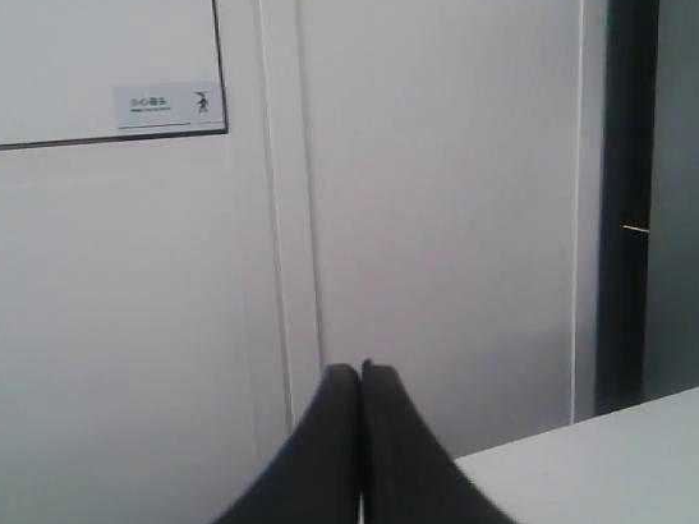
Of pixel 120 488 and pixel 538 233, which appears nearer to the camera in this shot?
pixel 120 488

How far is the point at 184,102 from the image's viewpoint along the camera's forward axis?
3.014 feet

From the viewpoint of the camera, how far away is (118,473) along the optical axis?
0.988 metres

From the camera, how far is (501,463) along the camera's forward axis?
71.3 centimetres

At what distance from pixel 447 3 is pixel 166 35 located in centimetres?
44.5

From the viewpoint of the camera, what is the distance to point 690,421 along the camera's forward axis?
762 mm

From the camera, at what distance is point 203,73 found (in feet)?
3.014

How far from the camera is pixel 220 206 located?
0.963 metres

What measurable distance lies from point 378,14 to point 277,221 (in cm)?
35.9

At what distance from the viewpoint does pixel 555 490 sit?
2.160ft

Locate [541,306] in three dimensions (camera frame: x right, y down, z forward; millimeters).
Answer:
(371, 85, 1224)

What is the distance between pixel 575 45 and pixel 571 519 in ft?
2.720

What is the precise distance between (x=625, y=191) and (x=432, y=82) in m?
0.470

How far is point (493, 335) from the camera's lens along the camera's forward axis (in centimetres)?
119.6

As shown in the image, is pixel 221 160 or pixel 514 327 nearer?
pixel 221 160

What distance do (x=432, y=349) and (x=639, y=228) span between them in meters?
0.468

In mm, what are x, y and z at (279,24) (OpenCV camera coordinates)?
(-103, -349, 920)

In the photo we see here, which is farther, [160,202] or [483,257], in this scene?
[483,257]

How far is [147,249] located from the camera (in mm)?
939

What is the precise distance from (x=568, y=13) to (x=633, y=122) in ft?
0.793

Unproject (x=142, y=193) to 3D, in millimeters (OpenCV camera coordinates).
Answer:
(-303, -100, 921)
